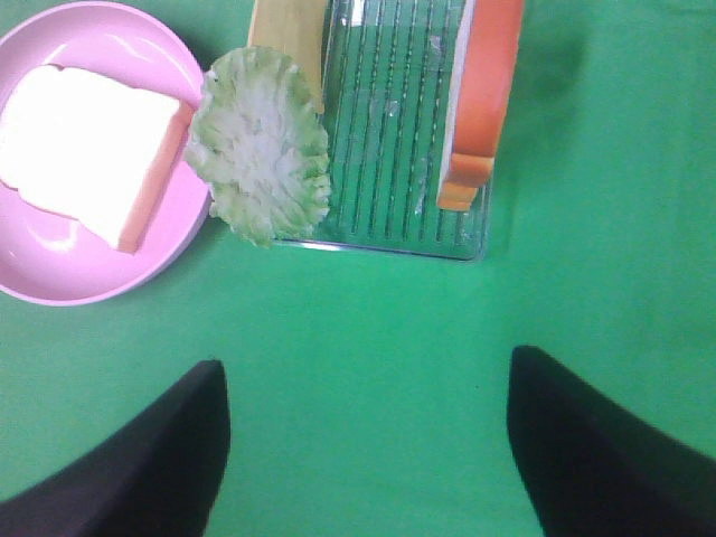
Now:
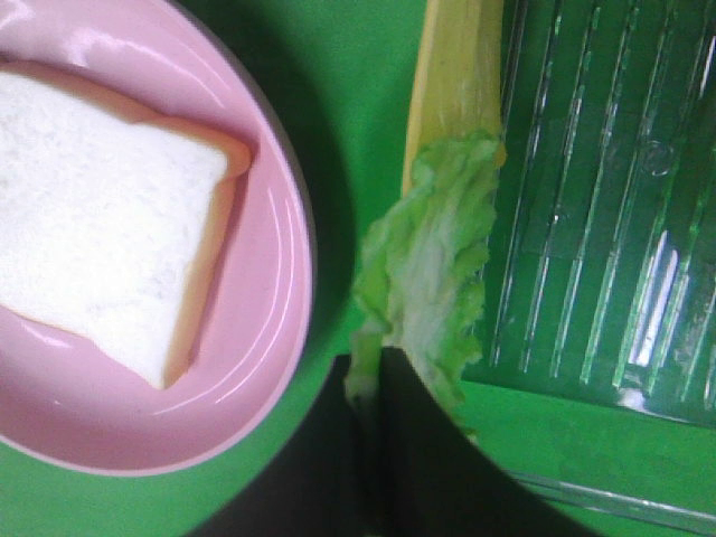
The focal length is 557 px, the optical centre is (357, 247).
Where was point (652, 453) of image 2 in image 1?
[414, 284]
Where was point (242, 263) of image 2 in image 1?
[180, 181]
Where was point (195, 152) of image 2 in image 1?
[164, 107]
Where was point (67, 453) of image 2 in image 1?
[40, 300]
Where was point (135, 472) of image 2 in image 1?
[86, 306]
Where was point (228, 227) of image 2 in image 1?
[176, 154]
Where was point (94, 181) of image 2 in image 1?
[105, 123]
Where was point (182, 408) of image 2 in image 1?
[126, 277]
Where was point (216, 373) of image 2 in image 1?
[152, 252]
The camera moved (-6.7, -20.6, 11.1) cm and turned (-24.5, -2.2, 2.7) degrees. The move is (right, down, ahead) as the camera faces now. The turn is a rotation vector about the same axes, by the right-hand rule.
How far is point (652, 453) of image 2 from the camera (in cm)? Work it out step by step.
Match in image 1: (414, 284)
Lens distortion: small
Corrected for the turn = (414, 284) rotated by (24.5, 2.2, -2.7) degrees = (437, 33)
Disparity in y = 33 - 453 = -420 px
Pixels from centre = 33 - 247 = -214 px
Depth = (focal length * move down - pixels from centre * move ahead) / disparity = (557 * (-20.6) - (-214) * 11.1) / (-420) = (-11474.2 - (-2375.4)) / (-420) = -9098.8 / (-420) = 21.7 cm
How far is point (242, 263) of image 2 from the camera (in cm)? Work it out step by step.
Match in image 1: (180, 181)
Lens distortion: small
Corrected for the turn = (180, 181) rotated by (24.5, 2.2, -2.7) degrees = (168, -78)
Disparity in y = -78 - 263 = -341 px
Pixels from centre = -78 - 247 = -325 px
Depth = (focal length * move down - pixels from centre * move ahead) / disparity = (557 * (-20.6) - (-325) * 11.1) / (-341) = (-11474.2 - (-3607.5)) / (-341) = -7866.7 / (-341) = 23.1 cm
